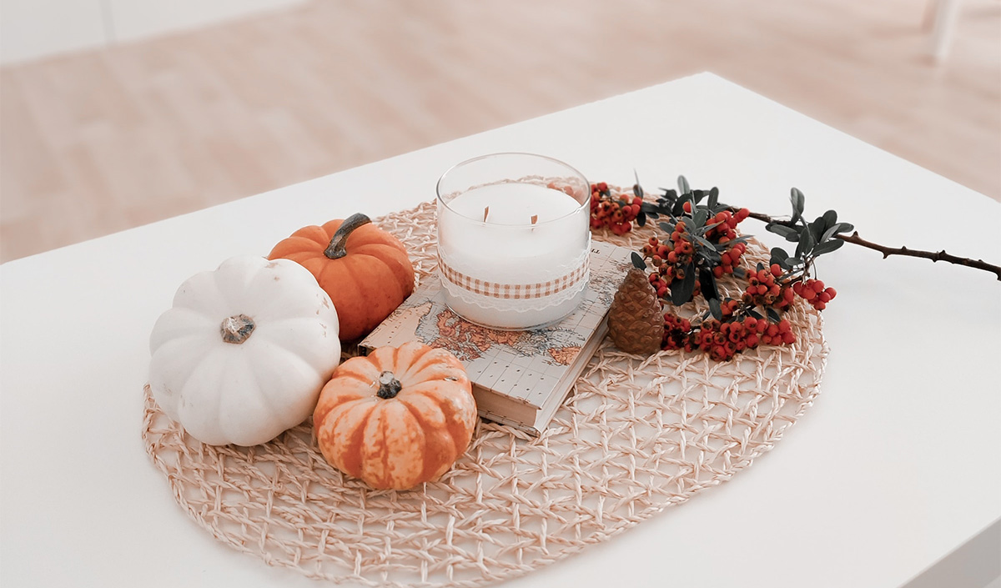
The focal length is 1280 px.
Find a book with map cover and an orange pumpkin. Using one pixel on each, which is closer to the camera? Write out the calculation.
Book with map cover: pixel (512, 356), depth ≈ 79.5 cm
Orange pumpkin: pixel (395, 416), depth ≈ 71.6 cm
Compare the depths: 71.6 < 79.5
Answer: orange pumpkin
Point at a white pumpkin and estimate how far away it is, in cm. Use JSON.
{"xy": [243, 351], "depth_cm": 74.0}
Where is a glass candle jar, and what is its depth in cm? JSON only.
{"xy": [514, 239], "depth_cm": 79.3}
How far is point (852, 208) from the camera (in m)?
1.014
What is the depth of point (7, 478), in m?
0.765
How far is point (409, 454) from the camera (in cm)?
71.6
